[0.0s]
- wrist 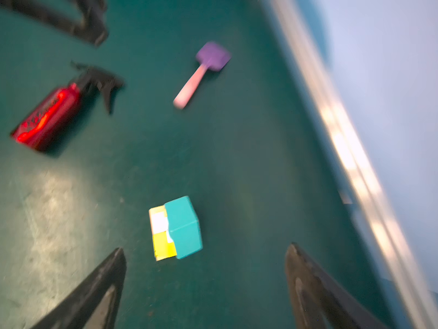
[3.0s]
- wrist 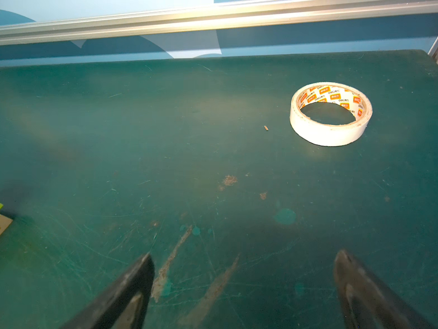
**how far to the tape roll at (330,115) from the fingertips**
22.7 centimetres

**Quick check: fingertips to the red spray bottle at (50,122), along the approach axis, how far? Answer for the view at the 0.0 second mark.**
22.8 centimetres

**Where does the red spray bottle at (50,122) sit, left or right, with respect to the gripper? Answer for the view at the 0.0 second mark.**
left

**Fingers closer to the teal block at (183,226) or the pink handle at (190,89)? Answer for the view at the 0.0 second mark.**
the teal block

